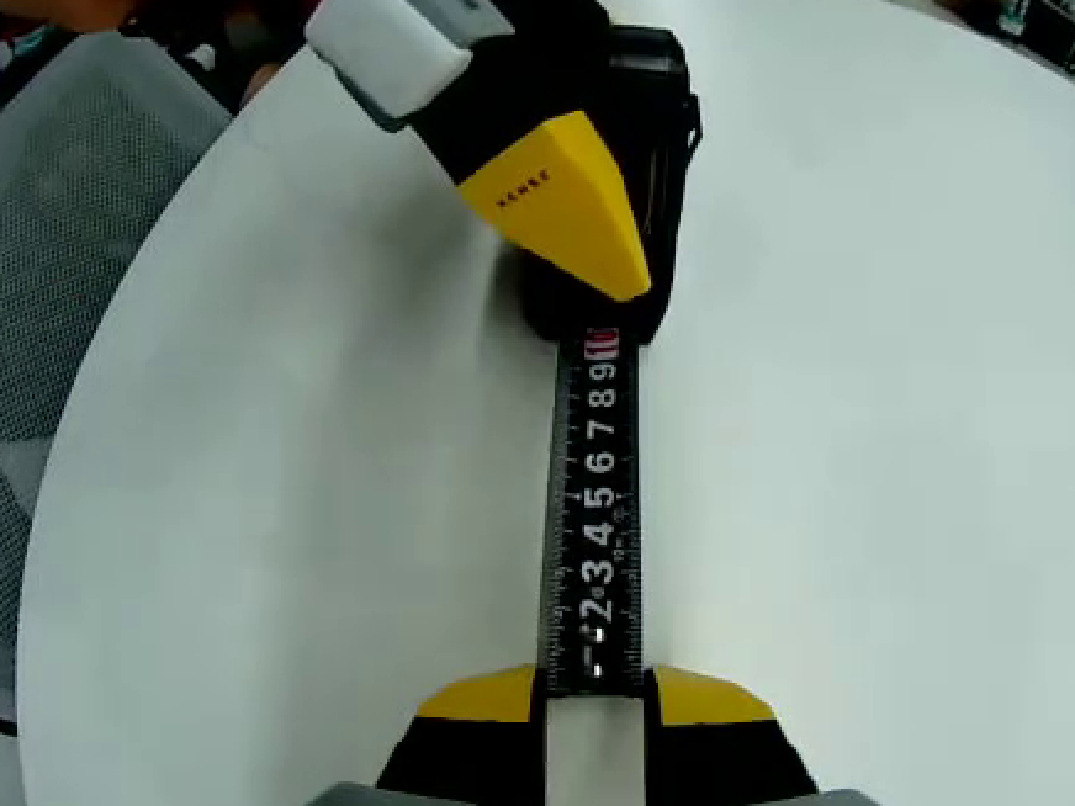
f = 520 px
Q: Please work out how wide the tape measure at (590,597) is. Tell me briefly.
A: I'd estimate 2.2cm.
